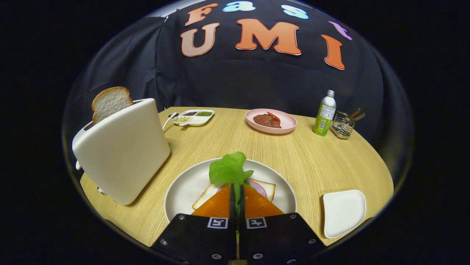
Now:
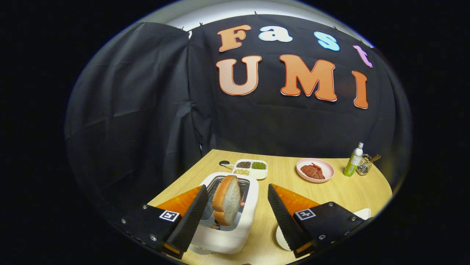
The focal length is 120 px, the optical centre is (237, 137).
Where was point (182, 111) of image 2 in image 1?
[148, 77]
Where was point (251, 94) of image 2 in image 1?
[208, 52]
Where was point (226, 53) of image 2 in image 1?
[190, 26]
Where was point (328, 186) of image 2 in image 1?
[287, 140]
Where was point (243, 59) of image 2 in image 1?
[203, 27]
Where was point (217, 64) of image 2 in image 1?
[181, 35]
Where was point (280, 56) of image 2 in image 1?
[238, 20]
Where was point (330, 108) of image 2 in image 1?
[294, 61]
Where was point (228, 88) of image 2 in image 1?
[188, 52]
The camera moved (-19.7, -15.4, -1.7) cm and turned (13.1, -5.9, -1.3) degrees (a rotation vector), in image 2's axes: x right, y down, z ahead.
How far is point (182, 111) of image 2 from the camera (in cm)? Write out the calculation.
Same point in image 1: (148, 77)
Lens distortion: too large to triangulate
Estimated depth ≈ 79.1 cm
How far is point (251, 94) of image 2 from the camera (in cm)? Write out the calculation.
Same point in image 1: (208, 52)
Lens distortion: too large to triangulate
Estimated depth ≈ 73.2 cm
